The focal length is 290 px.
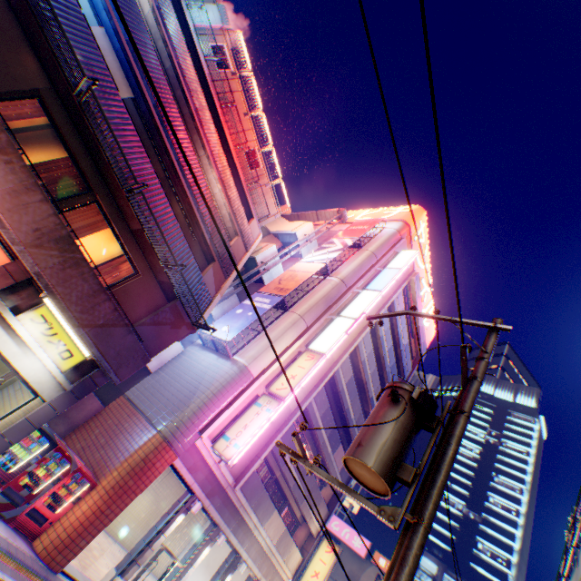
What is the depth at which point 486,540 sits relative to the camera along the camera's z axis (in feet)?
150

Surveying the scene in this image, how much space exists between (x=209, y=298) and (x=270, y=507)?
499 inches

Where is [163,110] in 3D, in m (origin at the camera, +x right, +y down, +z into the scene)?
(-1.23, -1.75, 2.82)

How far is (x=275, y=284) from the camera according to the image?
763 inches

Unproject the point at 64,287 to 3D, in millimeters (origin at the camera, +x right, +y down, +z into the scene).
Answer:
(-6173, -87, 7949)

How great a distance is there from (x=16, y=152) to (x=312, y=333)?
14571 millimetres

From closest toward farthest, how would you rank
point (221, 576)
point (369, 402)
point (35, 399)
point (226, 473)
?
point (35, 399) < point (226, 473) < point (221, 576) < point (369, 402)

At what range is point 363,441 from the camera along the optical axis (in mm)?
4406

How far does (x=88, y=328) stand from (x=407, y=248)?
25.0 metres

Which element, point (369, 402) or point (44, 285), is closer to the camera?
point (44, 285)

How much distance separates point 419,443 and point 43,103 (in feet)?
243

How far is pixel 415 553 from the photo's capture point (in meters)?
3.37

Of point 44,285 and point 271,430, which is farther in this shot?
point 271,430

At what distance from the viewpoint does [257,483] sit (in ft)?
50.3

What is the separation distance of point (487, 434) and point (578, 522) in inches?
2439

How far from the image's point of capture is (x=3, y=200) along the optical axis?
6.91 metres

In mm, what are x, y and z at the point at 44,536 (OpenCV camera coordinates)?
(-7945, 7945, 9398)

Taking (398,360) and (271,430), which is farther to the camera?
(398,360)

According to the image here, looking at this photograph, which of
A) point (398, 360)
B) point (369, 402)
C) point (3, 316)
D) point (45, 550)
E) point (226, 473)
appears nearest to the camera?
point (3, 316)

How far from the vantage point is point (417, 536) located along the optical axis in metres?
3.48

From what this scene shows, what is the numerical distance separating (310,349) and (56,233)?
1254cm

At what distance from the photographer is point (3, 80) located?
25.0 feet

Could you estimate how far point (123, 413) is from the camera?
13.6m
